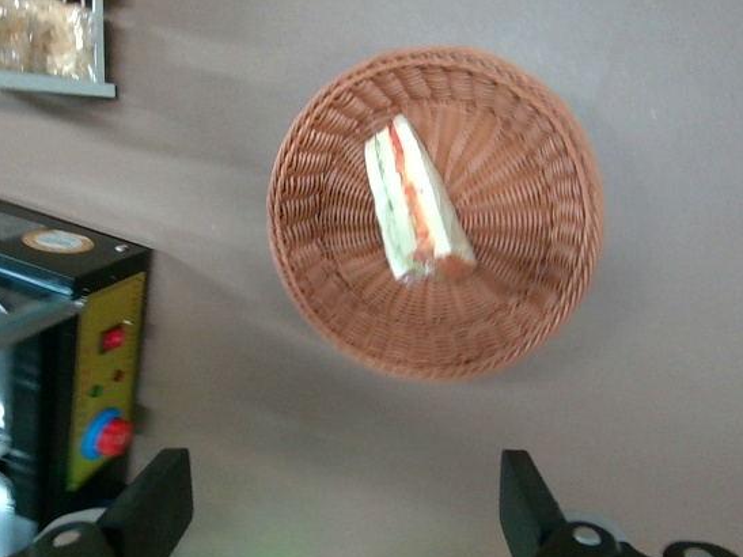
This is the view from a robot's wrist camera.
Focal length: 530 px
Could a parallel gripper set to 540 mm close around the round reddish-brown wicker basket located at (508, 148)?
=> yes
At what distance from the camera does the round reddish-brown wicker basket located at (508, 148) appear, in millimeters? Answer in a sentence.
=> That's 465 mm.
